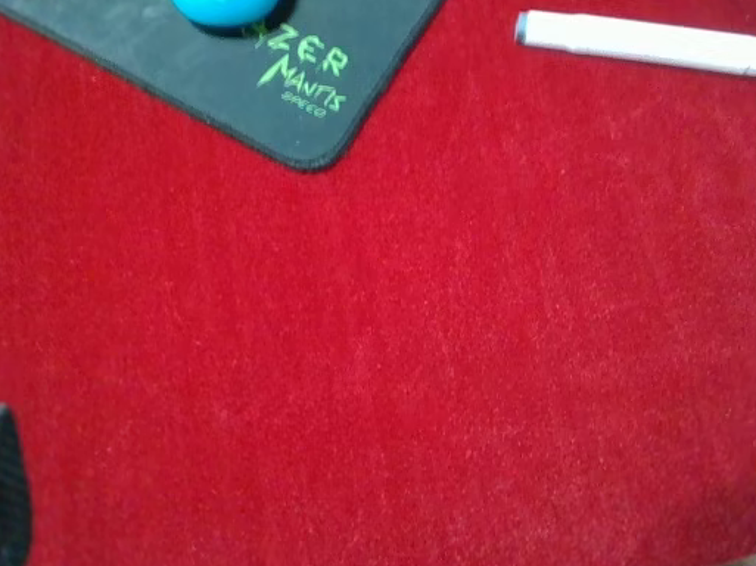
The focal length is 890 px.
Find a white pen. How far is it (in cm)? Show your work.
Location: (581, 34)
Opposite edges: (668, 64), (673, 27)
Size in pixels = √((673 − 668)² + (64 − 27)²) = 37 px
Physical size ≈ 1.8 cm
Depth = focal length × physical size ÷ size in pixels = 890 × 1.8 ÷ 37 = 43.3 cm
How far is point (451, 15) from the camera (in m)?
0.462
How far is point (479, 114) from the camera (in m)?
0.442
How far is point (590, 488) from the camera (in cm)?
37.9
